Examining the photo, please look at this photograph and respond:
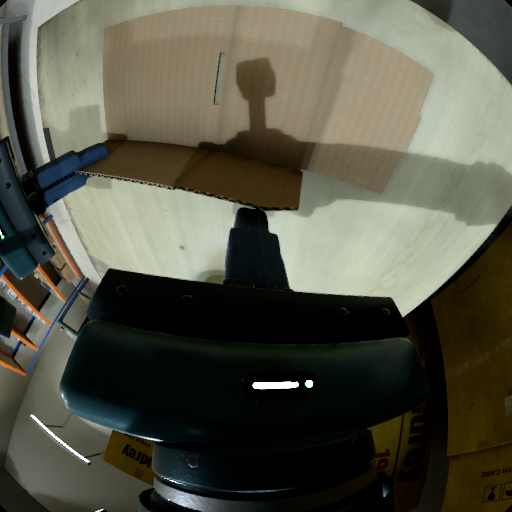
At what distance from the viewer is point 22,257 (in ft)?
0.34

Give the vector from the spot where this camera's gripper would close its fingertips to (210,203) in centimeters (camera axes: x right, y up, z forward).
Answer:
(-4.4, 3.1, 7.1)

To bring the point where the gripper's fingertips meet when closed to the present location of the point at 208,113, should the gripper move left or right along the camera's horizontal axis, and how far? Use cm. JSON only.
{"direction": "left", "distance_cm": 3.5}

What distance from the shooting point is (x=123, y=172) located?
13.1 cm

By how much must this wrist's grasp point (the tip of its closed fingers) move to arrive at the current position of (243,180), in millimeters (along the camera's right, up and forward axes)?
(-4, 27, -8)

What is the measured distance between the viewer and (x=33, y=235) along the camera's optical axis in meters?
0.11

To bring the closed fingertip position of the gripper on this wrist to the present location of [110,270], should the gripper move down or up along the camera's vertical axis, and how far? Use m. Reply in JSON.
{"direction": "down", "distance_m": 0.030}

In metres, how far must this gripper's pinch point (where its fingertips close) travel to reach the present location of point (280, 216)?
0.07

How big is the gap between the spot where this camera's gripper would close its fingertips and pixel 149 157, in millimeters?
101

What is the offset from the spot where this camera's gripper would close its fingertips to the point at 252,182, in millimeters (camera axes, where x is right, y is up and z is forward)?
(2, 26, -8)

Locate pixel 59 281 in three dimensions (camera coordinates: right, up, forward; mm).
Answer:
(-3024, -392, 2321)

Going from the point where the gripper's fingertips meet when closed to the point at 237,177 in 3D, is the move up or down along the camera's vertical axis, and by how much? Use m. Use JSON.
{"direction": "up", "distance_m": 0.030}

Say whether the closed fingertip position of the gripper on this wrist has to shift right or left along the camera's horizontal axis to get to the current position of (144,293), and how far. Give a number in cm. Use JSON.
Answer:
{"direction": "left", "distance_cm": 2.8}

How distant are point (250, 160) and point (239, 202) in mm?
63

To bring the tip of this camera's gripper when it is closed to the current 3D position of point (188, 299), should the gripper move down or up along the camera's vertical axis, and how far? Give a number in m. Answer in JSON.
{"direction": "down", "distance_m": 0.037}

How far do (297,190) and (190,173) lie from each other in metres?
0.08

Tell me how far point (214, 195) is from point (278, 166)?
71mm

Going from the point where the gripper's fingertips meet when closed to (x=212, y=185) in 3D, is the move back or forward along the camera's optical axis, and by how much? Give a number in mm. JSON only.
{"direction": "back", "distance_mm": 18}

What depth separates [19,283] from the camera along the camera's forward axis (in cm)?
154.7

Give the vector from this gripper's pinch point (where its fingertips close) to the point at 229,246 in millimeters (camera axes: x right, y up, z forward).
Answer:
(-9, -20, -45)
